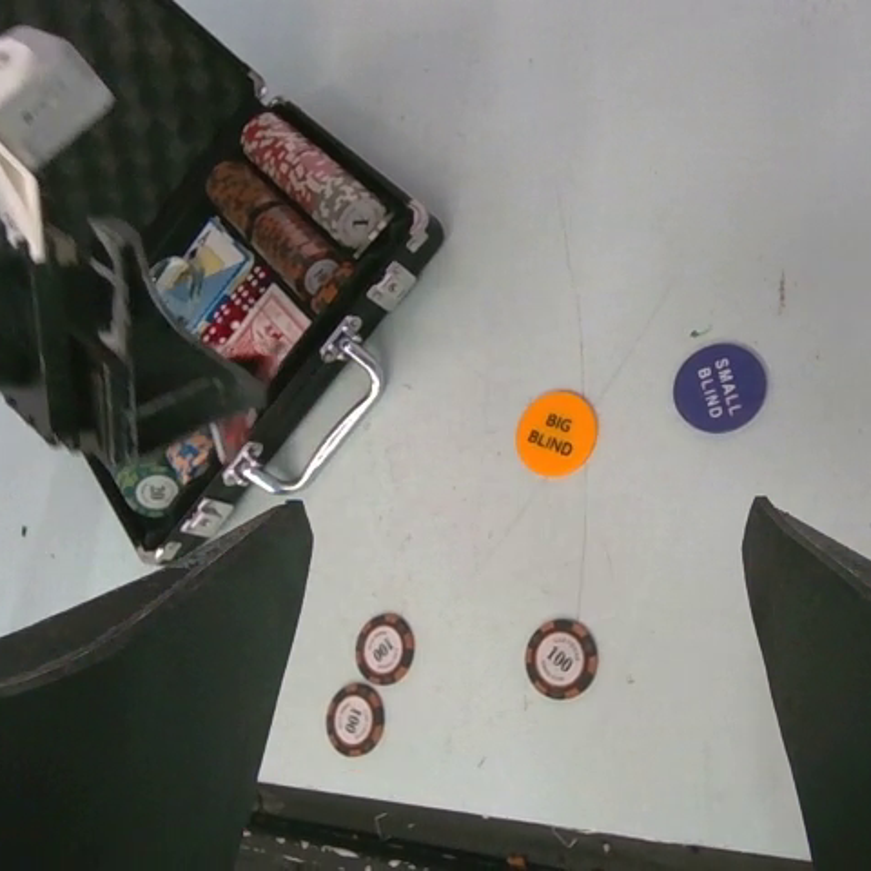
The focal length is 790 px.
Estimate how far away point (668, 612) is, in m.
0.387
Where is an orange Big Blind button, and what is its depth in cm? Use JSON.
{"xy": [554, 436], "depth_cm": 44.0}
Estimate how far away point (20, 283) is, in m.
0.294
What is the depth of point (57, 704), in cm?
6.9
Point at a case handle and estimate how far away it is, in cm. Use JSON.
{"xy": [345, 345], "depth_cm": 49.2}
